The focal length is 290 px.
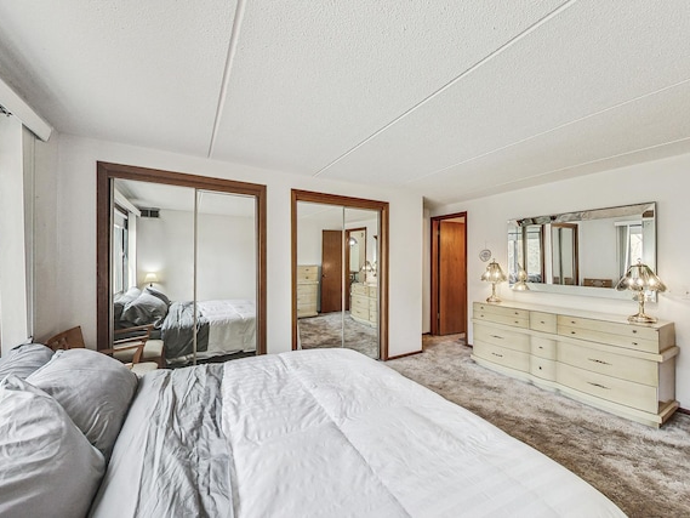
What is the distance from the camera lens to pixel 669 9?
1100 mm

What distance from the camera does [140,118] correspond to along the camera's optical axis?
2.23 metres

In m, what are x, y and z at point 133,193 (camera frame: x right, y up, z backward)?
(-1.98, 0.62, -2.90)

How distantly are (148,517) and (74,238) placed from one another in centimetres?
264

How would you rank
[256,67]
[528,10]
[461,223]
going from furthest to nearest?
1. [461,223]
2. [256,67]
3. [528,10]

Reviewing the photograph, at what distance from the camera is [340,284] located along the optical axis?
13.2 ft

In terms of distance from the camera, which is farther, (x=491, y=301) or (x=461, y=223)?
(x=461, y=223)

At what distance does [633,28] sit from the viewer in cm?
120

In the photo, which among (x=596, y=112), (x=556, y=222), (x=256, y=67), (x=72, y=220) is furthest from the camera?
(x=556, y=222)

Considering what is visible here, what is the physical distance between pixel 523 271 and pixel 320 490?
157 inches

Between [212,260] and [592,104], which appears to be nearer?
[592,104]

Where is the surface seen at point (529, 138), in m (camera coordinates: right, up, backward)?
(1.53, 0.99, -2.33)

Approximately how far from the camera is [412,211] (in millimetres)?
4331

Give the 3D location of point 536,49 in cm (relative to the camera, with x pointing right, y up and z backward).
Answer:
(92, 100, -135)

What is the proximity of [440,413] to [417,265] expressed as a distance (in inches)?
123

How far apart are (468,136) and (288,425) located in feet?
7.77

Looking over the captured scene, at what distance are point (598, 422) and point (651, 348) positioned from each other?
791 millimetres

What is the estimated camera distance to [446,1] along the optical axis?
3.71 feet

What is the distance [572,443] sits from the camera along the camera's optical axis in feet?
7.13

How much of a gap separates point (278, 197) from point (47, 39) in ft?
6.86

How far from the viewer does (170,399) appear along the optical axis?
1.48m

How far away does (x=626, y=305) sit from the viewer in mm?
2972

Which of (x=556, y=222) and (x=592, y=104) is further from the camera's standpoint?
(x=556, y=222)
